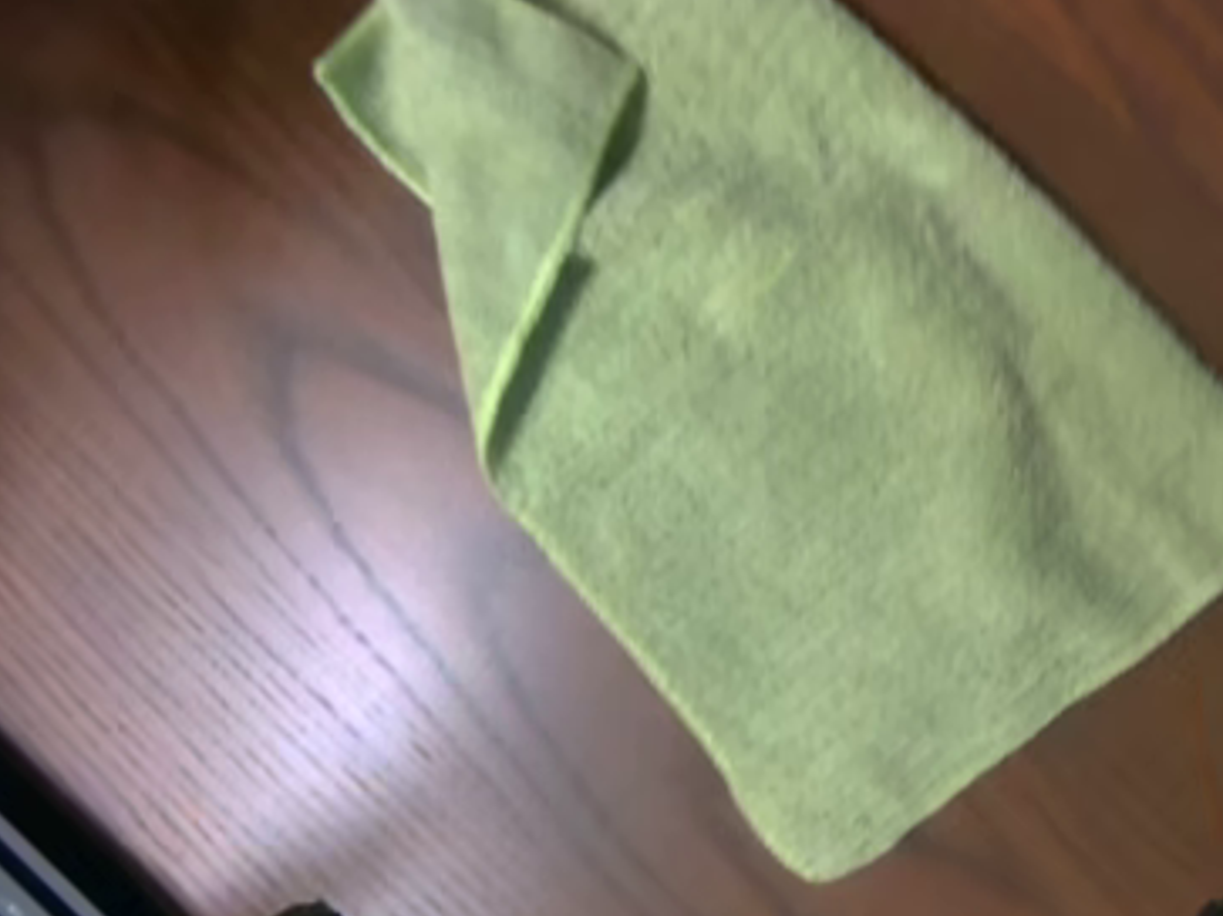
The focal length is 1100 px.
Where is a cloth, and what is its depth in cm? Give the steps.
Location: (887, 476)
Endpoints: (513, 509), (989, 144)
Size in pixels = sqrt((989 - 513)^2 + (509 - 144)^2) = 600 px
True size ≈ 17.9 cm
Distance = focal length * true size / size in pixels = 1100 * 17.9 / 600 = 32.8 cm
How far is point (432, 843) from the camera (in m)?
0.353
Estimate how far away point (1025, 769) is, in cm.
32.9
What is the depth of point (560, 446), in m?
0.338
